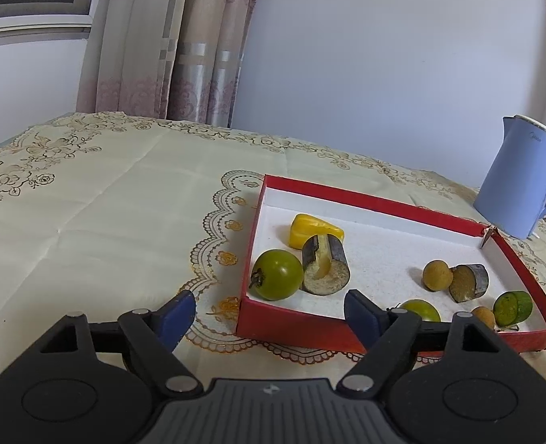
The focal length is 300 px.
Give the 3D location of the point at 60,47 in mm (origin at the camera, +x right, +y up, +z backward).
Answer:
(-595, 492, -577)

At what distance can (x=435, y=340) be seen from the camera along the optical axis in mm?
85

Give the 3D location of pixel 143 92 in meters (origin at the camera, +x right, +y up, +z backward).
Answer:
(-0.345, 0.348, -0.700)

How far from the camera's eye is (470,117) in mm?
912

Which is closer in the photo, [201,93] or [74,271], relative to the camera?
[74,271]

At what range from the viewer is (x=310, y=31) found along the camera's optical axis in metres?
1.025

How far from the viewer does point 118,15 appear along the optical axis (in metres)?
0.572

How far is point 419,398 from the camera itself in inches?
1.98

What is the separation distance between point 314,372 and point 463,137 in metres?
1.143

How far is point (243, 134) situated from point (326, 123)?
694mm

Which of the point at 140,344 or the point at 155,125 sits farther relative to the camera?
the point at 155,125

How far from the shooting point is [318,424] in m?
0.047

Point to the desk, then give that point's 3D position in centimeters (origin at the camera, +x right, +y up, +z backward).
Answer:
(92, 213), at (-16.8, 0.8, -24.5)

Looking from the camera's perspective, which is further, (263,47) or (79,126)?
(263,47)

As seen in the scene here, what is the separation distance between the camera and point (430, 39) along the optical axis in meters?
0.858

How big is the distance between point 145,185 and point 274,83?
101.4 cm

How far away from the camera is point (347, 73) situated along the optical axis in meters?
1.042

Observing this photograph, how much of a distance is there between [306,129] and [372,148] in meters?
0.279
